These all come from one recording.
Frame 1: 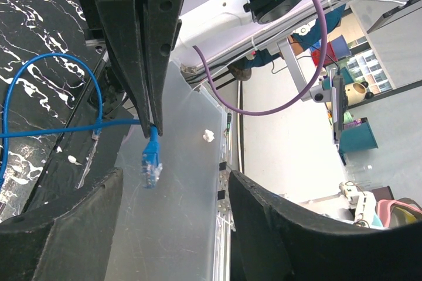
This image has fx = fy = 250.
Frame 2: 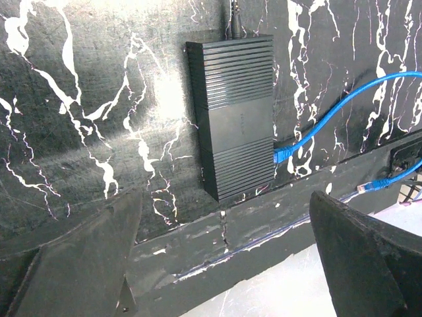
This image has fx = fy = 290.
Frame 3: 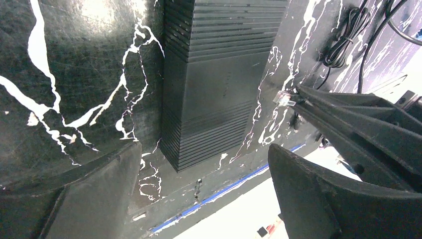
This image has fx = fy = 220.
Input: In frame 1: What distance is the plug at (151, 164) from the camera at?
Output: 15.0 cm
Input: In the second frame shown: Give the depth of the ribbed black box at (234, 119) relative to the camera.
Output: 24.3 cm
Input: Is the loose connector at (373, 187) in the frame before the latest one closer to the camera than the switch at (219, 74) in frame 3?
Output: No
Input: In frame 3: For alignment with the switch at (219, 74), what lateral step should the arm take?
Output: 0.9 cm to the right
